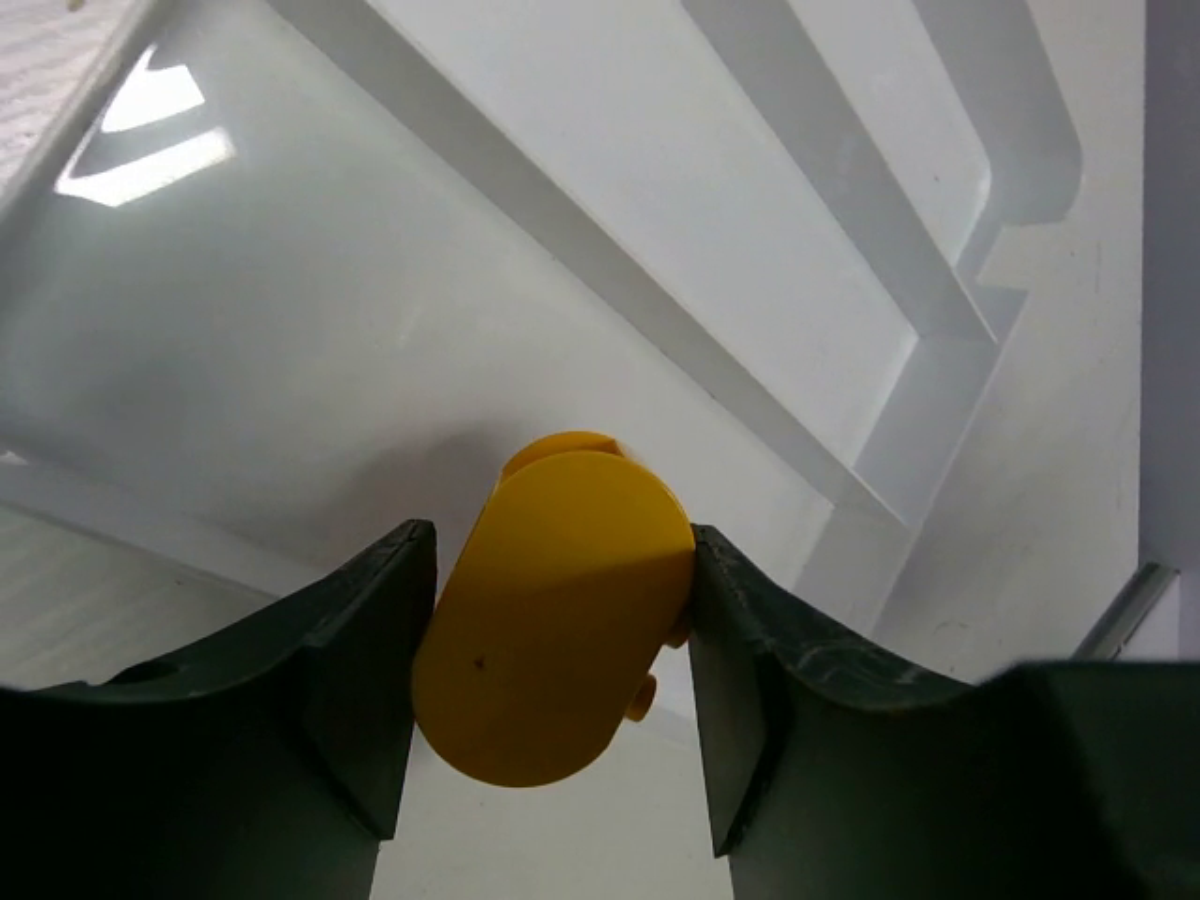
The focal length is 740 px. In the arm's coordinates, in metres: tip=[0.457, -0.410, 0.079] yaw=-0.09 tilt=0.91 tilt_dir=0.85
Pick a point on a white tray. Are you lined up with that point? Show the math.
White tray: pixel (347, 254)
Where the gripper would land if it went straight down: (559, 539)
Offset right in the image ≈ -0.022 m
Offset up in the image ≈ 0.058 m
Image right, in the arm's axes = (cos(yaw), sin(yaw)) = (cos(-0.09), sin(-0.09)) = (0.996, -0.090)
Image up, in the arm's axes = (-sin(yaw), cos(yaw)) = (0.090, 0.996)
Move = offset right × image right + offset up × image up = -0.022 × (0.996, -0.090) + 0.058 × (0.090, 0.996) = (-0.017, 0.060) m
Goal = tip + move = (0.457, -0.410) + (-0.017, 0.060) = (0.440, -0.350) m
Length of the move = √((-0.017)² + 0.060²) = 0.062 m
Lined up (within 0.02 m)? 0.062 ≥ 0.02, so no
